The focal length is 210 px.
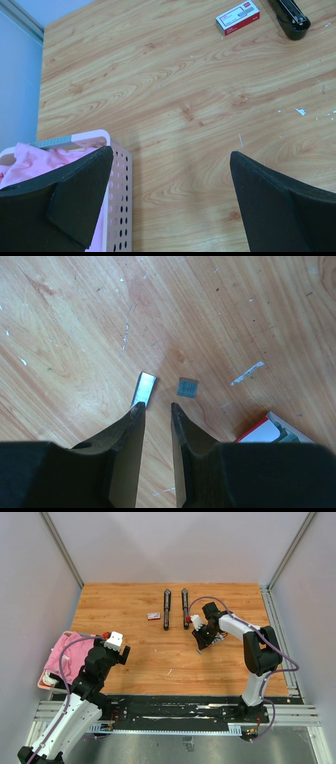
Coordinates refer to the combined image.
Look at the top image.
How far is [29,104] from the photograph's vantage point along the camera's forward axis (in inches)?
19.25

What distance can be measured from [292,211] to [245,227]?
52mm

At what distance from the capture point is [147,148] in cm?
34.5

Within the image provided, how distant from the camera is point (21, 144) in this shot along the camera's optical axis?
297 mm

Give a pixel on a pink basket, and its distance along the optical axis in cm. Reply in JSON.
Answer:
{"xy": [120, 199], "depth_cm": 27.7}

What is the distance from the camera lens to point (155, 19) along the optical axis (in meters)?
0.452

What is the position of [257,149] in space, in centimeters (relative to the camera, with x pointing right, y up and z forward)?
(12.3, -3.1, 29.2)

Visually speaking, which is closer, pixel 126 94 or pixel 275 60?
pixel 275 60

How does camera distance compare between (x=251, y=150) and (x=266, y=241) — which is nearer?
(x=266, y=241)

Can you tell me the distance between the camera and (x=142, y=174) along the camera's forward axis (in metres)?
0.331

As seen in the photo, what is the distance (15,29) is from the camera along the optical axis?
1.712 feet

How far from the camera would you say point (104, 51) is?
46.5 centimetres

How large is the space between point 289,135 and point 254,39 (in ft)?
0.596

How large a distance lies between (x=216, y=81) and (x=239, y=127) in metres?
0.092

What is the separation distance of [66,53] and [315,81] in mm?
532

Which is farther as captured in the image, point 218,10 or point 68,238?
point 218,10

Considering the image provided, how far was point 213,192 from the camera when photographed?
0.947ft

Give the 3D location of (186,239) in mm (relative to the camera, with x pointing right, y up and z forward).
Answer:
(21, -152, 278)
